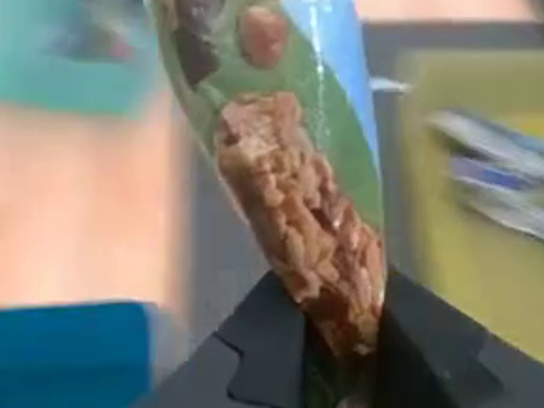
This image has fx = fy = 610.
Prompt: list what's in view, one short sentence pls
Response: A wrapped snack bar held by a dark gripper, with a teal item, a blue item and a yellow tray holding shiny wrapped items behind it.

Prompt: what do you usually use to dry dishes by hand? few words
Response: A dish towel

Prompt: how far pixel [313, 386] from the tan-and-green granola bar at pixel [260, 55]
Measure in millimeters. No need to be exact. Don't use digits.
Response: Forty-seven millimetres.

Prompt: For my depth test, please say which of pixel [85, 27] and pixel [55, 235] is the farther object.
Response: Pixel [85, 27].

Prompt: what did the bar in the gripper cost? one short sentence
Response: I can't tell the price from the photo.

Prompt: Quick one: depth of pixel [313, 386] (millimeters)? No need to be exact. Don't use digits.
Response: Eighty-five millimetres.

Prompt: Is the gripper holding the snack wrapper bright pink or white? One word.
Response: Black

Prompt: Farther one, the tan-and-green granola bar at pixel [260, 55] or pixel [113, 311]?
Response: Pixel [113, 311].

